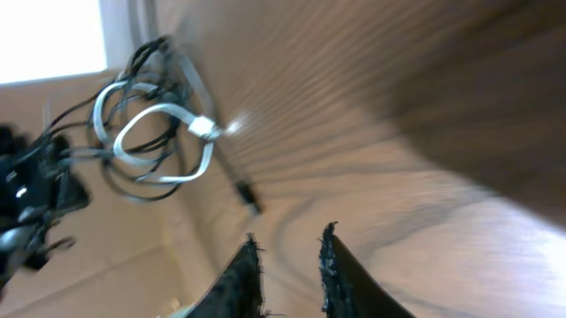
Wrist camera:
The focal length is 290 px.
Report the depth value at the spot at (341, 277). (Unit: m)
~0.065 meters
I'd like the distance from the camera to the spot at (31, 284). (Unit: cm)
~75.8 centimeters
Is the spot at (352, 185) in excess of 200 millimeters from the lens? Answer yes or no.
no
